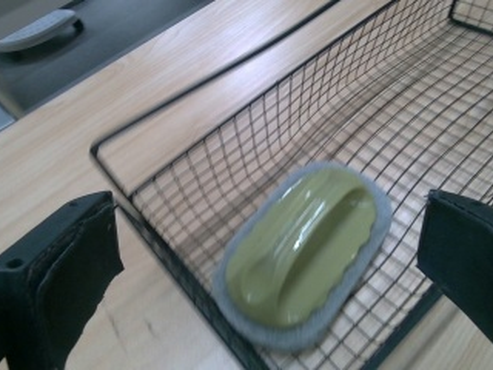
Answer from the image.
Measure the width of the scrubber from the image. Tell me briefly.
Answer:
Best guess: 0.078 m.
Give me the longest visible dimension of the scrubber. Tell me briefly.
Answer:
That's around 0.128 m.
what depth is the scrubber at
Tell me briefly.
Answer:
Depth: 0.192 m.
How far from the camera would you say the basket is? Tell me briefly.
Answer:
0.291 m from the camera.
